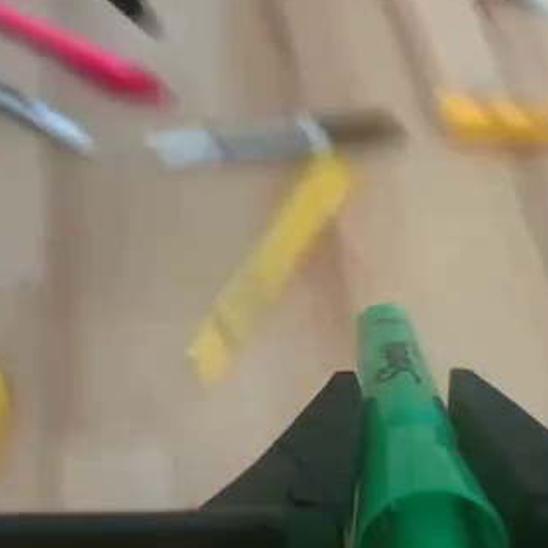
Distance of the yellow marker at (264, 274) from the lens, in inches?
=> 11 inches
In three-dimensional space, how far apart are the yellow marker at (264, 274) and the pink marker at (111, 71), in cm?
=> 14 centimeters
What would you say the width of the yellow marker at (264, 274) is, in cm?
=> 2 centimeters
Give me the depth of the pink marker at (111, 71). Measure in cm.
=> 30 centimeters
